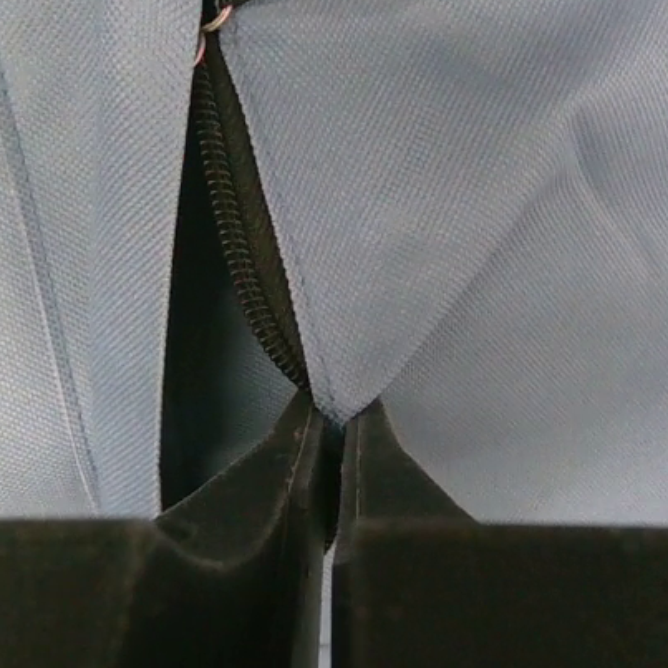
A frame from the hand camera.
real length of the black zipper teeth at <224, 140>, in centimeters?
~6.1 cm

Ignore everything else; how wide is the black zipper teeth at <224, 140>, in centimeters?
~1.1 cm

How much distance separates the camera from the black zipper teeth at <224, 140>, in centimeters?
~13.7 cm

